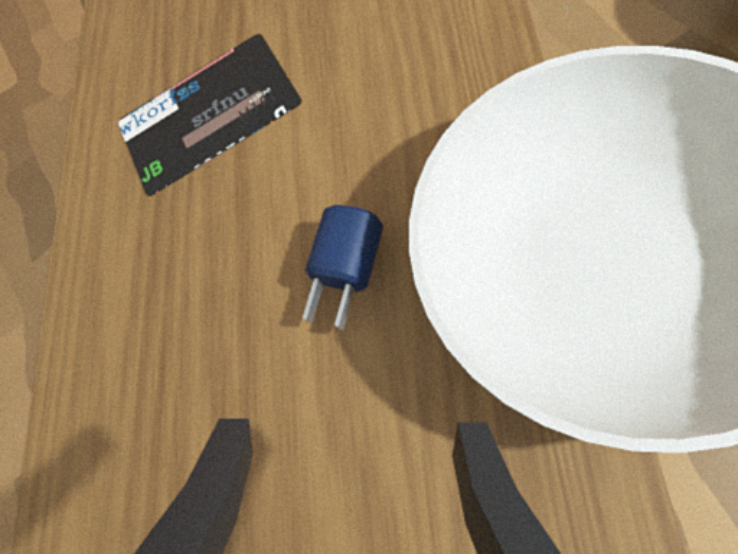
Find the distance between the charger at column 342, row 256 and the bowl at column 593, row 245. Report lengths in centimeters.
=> 8.9 cm
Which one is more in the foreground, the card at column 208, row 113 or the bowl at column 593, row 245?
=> The bowl
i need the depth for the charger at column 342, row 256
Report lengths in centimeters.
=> 17.8 cm
